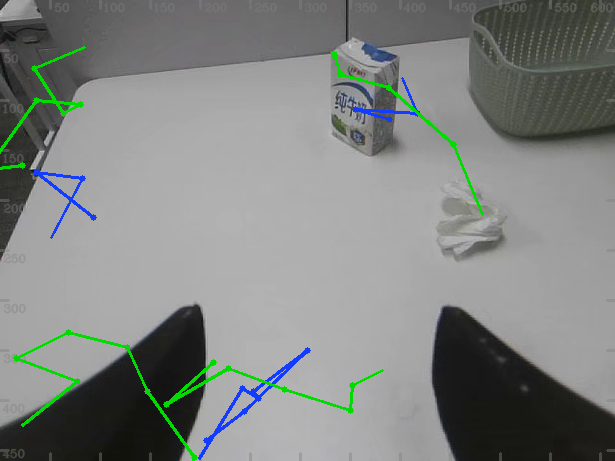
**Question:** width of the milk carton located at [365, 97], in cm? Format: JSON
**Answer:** {"result_cm": 7}

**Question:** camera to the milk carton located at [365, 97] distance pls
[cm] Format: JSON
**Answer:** {"result_cm": 46}

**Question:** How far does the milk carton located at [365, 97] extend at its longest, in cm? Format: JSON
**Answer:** {"result_cm": 11}

